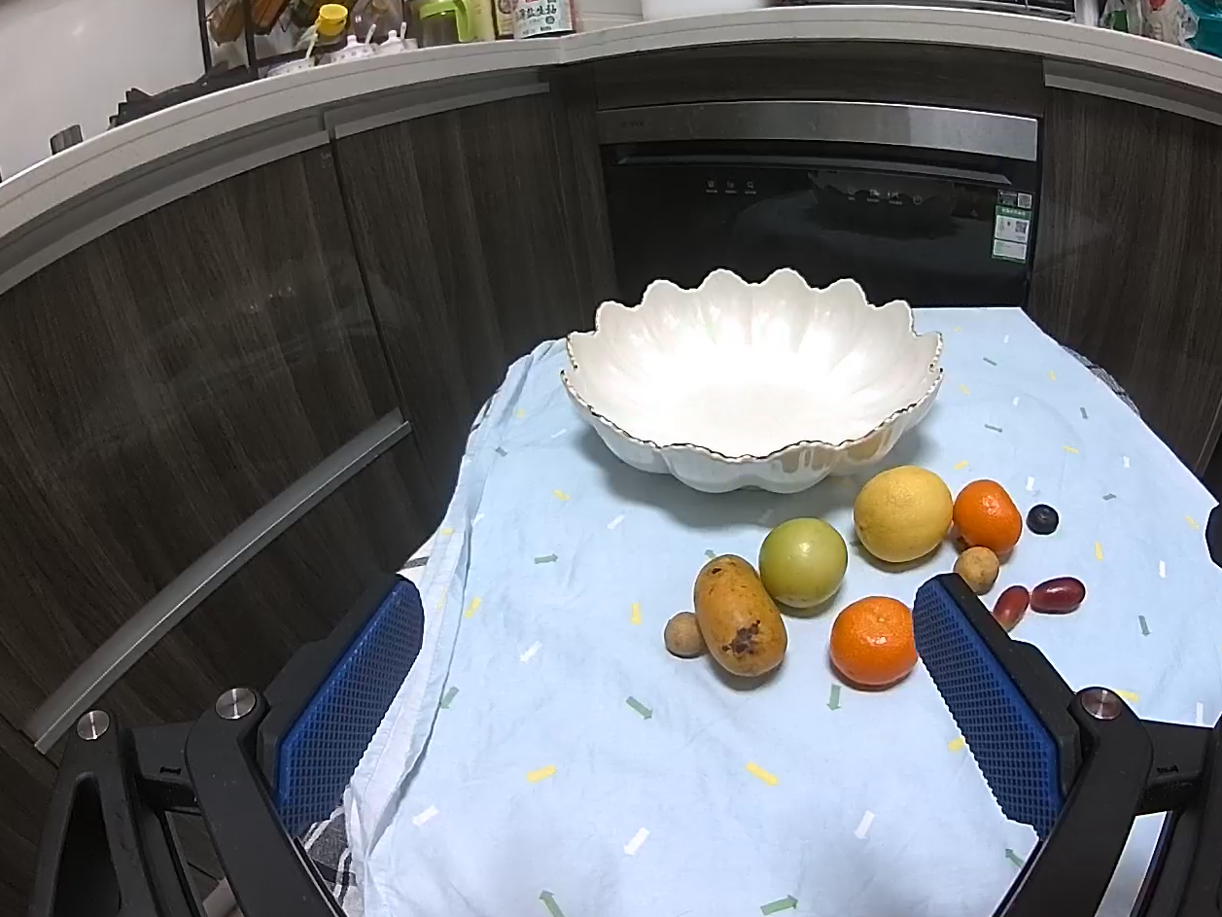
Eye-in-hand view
Moving sideways, through which edge could the lemon leave the frame only after the longer trip: left or right?
Answer: Left.
To drag the lemon toward the centre of the photo, which way should it be pulled, left or right?
Answer: Left.
